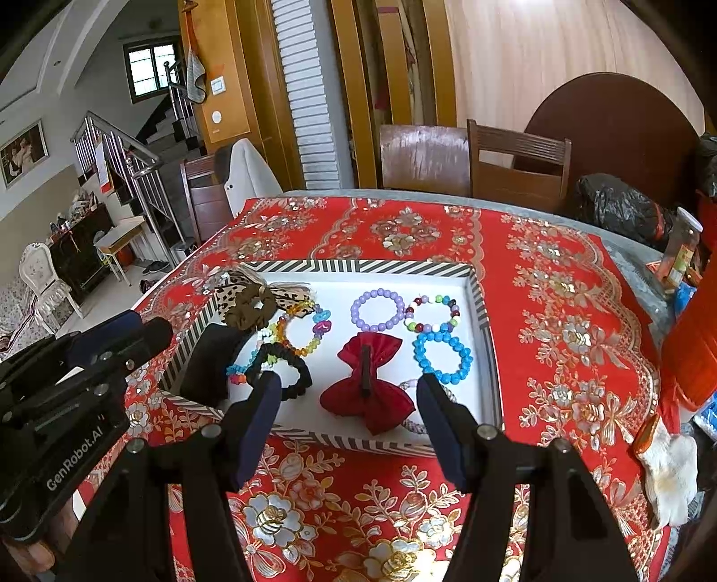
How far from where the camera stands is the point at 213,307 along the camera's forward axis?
0.333 meters

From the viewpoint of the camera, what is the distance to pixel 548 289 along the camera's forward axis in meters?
0.315

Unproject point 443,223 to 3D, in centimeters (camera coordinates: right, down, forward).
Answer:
(18.4, -15.8, 48.1)

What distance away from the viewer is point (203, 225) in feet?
3.644

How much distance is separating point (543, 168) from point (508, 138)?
0.210 metres

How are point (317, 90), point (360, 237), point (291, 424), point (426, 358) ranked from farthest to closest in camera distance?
point (317, 90)
point (360, 237)
point (426, 358)
point (291, 424)

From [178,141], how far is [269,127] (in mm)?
2877

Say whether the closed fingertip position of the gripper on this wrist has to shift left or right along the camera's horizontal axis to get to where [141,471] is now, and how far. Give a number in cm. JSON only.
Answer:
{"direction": "left", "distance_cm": 6.0}

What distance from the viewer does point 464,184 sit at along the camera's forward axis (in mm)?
851

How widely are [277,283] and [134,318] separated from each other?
233 millimetres

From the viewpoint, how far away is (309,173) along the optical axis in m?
1.182

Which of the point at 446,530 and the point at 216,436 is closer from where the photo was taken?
the point at 216,436

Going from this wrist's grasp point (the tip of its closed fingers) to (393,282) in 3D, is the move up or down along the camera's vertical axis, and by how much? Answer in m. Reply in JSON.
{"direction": "up", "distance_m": 0.068}

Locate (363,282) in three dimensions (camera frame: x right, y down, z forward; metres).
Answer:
(0.023, -0.032, 0.366)

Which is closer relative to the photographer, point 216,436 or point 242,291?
point 216,436

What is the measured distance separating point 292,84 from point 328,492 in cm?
132.2

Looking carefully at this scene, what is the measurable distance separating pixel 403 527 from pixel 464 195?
3.275 feet

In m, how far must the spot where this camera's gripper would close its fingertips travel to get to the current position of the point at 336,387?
0.122

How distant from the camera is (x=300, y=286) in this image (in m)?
0.349

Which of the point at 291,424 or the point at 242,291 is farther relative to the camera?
the point at 242,291

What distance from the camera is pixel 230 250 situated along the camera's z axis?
1.671 ft

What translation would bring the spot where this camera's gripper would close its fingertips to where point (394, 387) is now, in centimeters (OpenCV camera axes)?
(4.1, 3.6, 10.5)

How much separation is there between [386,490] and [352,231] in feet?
1.390

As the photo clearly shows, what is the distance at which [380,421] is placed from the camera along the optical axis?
0.209 m

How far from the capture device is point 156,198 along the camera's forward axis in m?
1.780

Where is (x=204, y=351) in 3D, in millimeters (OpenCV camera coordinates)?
(-152, 48, 265)

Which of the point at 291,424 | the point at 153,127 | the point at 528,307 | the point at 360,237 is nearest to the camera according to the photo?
the point at 291,424
